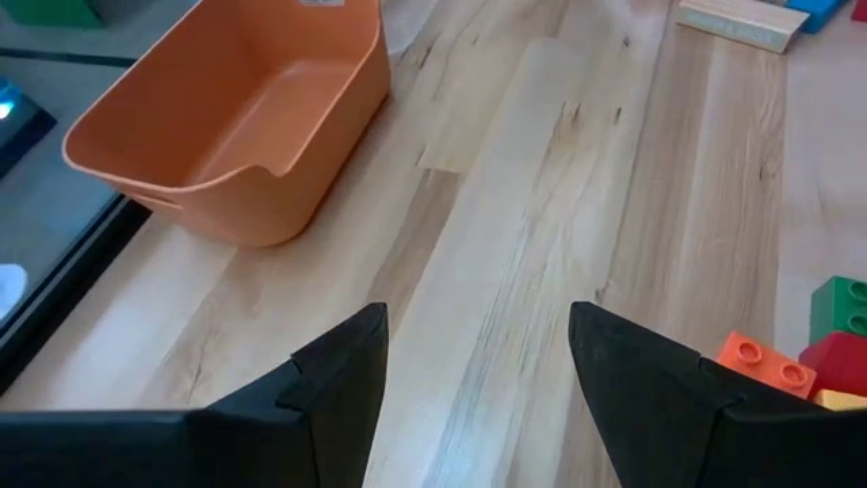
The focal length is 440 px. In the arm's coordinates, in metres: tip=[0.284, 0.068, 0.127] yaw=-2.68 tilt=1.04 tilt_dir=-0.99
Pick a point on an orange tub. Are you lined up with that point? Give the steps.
Orange tub: at (218, 134)
Spot straight below the gripper: (512, 447)
Error right in the picture: about -0.207 m
Error up in the picture: about 0.236 m
Picture right, in the arm's axes = (cos(yaw), sin(yaw)) = (cos(-2.68), sin(-2.68)) = (-0.895, -0.445)
Picture up, in the arm's axes = (-sin(yaw), cos(yaw)) = (0.445, -0.895)
Move = error right * picture right + error up * picture up = -0.207 * (-0.895, -0.445) + 0.236 * (0.445, -0.895) = (0.290, -0.119) m
New position = tip + move = (0.284, 0.068) + (0.290, -0.119) = (0.574, -0.051) m
Distance to move = sqrt(0.290^2 + (-0.119)^2) = 0.313 m
Lined up (within 0.02 m)? 0.313 >= 0.02, so no
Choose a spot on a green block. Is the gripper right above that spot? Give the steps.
Green block: at (837, 304)
Spot straight below the gripper: (512, 447)
Error right in the picture: about 0.144 m
Error up in the picture: about 0.043 m
Picture right, in the arm's axes = (cos(yaw), sin(yaw)) = (cos(-2.68), sin(-2.68)) = (-0.895, -0.445)
Picture up, in the arm's axes = (-sin(yaw), cos(yaw)) = (0.445, -0.895)
Move = error right * picture right + error up * picture up = 0.144 * (-0.895, -0.445) + 0.043 * (0.445, -0.895) = (-0.110, -0.103) m
New position = tip + move = (0.284, 0.068) + (-0.110, -0.103) = (0.174, -0.035) m
Distance to move = sqrt((-0.110)^2 + (-0.103)^2) = 0.151 m
Lined up (within 0.02 m)? 0.151 >= 0.02, so no
